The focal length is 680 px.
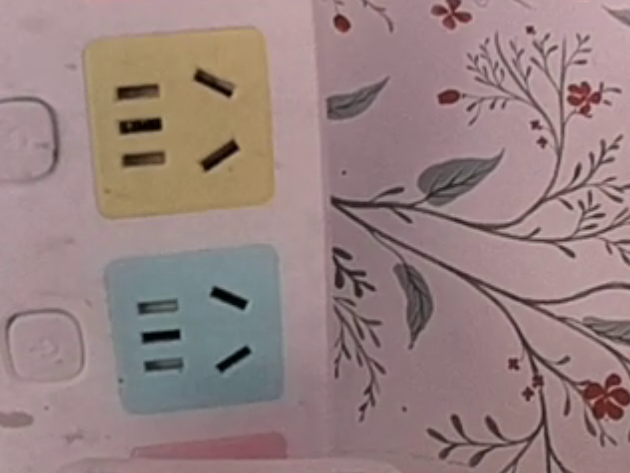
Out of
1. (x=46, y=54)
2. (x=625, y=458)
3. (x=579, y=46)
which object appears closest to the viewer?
(x=46, y=54)

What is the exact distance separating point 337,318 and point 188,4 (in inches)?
4.88

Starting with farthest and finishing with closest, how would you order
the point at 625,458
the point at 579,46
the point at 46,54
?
the point at 579,46 → the point at 625,458 → the point at 46,54

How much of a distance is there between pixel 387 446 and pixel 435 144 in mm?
101

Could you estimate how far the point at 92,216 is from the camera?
123mm

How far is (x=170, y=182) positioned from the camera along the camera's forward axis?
124mm

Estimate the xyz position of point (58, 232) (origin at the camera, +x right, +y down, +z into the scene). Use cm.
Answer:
(-4.8, -0.1, 12.2)

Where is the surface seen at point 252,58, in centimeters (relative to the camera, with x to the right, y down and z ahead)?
(-1.1, -3.3, 12.3)

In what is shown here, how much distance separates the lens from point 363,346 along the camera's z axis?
21.4 cm

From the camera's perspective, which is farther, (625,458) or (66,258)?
(625,458)

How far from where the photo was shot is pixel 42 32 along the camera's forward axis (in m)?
0.12

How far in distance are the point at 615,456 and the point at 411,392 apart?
7.1 centimetres

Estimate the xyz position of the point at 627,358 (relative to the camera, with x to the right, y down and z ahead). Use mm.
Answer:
(103, 39, 205)

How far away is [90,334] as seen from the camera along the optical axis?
127 mm

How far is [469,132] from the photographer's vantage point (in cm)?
23.1

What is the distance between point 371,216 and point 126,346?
116 millimetres

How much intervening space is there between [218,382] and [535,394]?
11.7 centimetres

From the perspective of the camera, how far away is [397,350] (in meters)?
0.21

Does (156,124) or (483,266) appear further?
(483,266)

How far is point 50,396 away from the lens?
12.7 cm

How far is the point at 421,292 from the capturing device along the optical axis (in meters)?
0.22

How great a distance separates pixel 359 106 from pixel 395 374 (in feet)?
0.30

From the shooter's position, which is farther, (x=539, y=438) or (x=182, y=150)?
(x=539, y=438)
